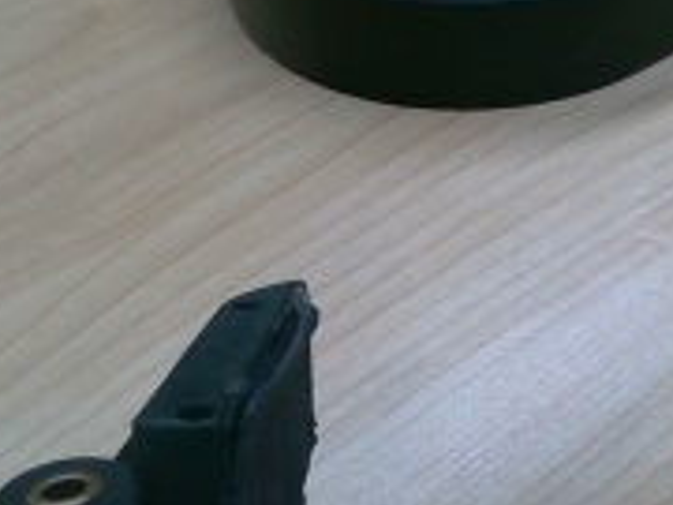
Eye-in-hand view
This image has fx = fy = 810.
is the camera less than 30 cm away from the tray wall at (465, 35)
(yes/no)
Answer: yes
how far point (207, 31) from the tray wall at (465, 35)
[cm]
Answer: 8.5 cm
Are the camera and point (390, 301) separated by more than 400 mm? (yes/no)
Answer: no
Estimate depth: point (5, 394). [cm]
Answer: 16.7 cm
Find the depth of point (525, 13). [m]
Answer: 0.189 m
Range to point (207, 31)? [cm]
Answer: 24.4 cm
